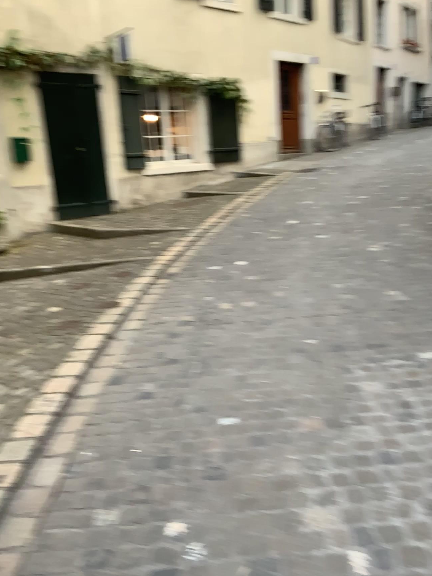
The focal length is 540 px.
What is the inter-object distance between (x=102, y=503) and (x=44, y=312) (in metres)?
2.63

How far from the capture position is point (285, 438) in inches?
93.8

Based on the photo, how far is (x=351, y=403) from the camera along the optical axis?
2614 mm

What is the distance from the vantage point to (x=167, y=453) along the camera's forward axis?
2.37 metres

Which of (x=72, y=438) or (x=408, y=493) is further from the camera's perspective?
(x=72, y=438)

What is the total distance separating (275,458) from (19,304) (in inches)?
126

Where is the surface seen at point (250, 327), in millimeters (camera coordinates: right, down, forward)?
(237, 273, 3724)

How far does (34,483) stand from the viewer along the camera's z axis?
7.37 ft

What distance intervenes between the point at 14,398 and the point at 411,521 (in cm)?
213

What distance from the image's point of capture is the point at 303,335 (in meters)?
3.49

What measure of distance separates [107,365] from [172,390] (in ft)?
1.96

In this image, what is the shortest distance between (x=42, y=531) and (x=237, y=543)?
72cm

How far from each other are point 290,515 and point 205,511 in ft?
1.01

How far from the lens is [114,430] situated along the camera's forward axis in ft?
8.54

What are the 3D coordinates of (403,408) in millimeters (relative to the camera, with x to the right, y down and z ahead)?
(870, 556, 2523)

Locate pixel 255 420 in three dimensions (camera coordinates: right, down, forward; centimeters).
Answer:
(19, 62, 255)

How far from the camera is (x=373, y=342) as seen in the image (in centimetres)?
326

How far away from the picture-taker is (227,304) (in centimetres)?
422

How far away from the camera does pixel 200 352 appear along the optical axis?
3.41 metres
